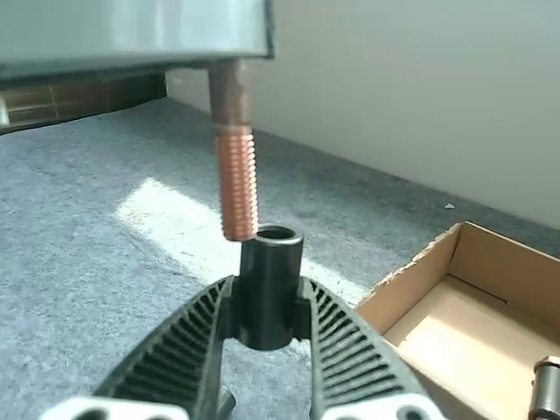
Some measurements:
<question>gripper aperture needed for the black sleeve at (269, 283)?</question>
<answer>To fit around the black sleeve at (269, 283), the fingers should spread 1.8 cm.</answer>
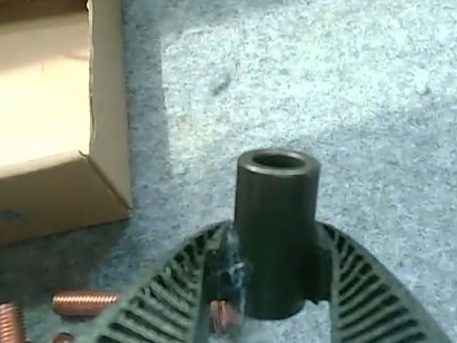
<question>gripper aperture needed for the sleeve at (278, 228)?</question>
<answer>To fit around the sleeve at (278, 228), the fingers should spread 1.8 cm.</answer>
